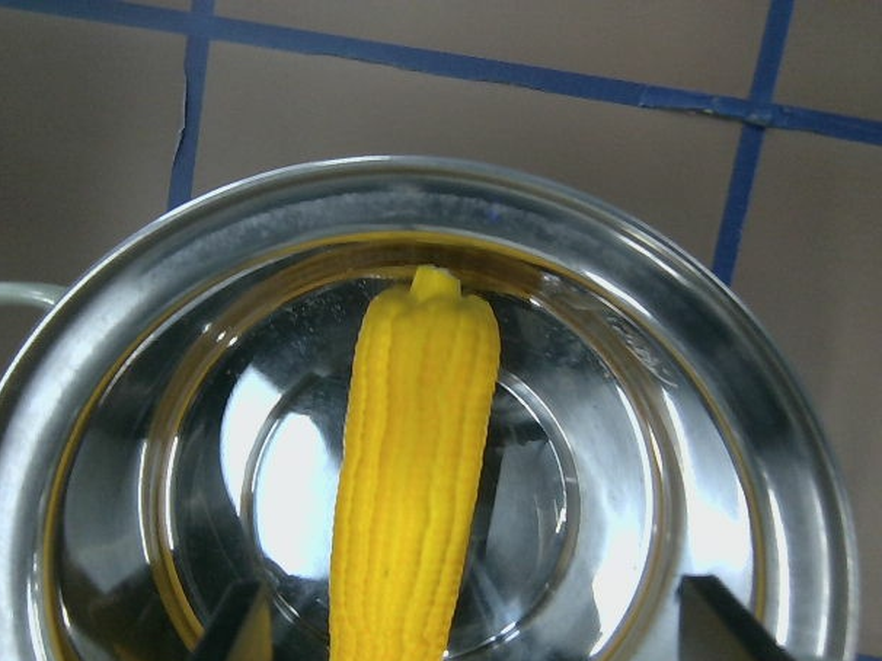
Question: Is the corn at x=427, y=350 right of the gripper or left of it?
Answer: Left, as far as I can tell.

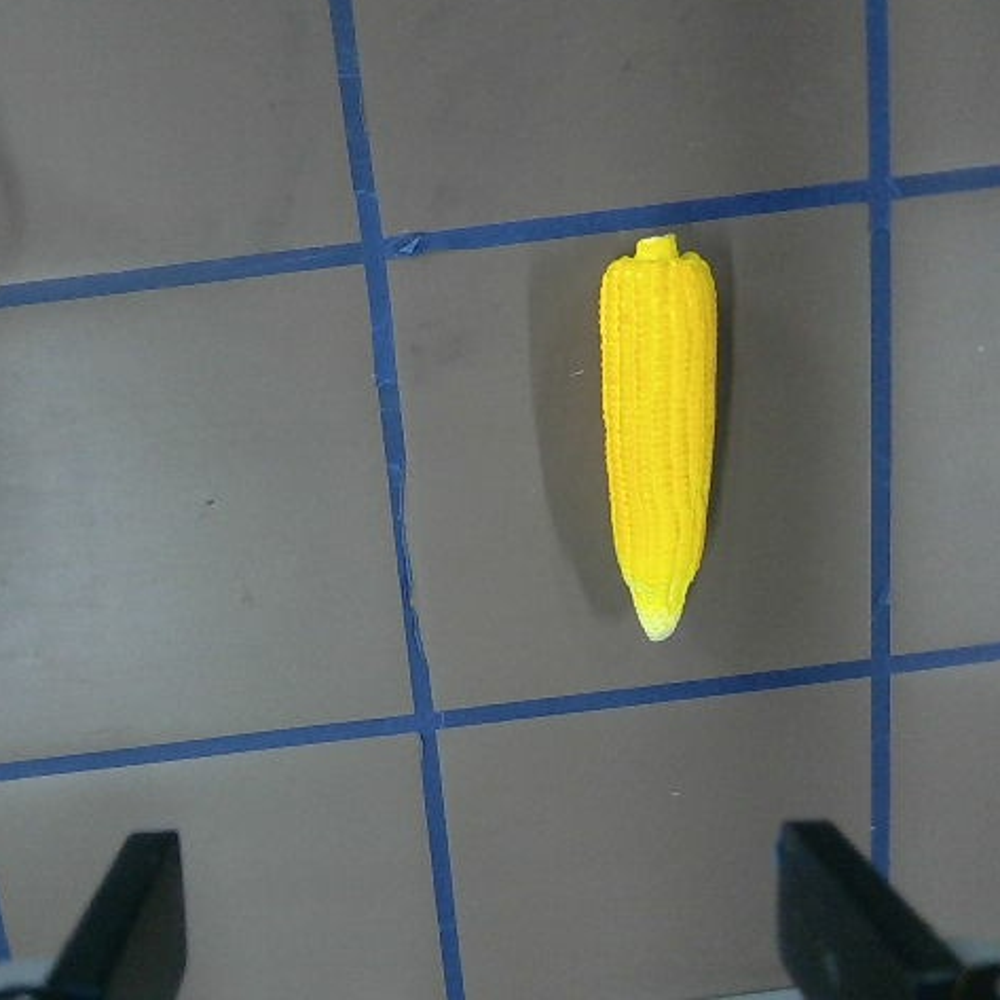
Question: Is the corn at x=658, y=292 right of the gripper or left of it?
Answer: Right, as far as I can tell.

